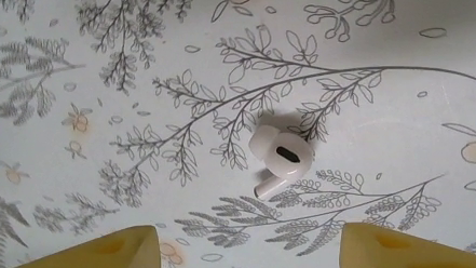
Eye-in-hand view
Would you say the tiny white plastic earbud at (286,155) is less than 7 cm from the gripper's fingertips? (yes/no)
yes
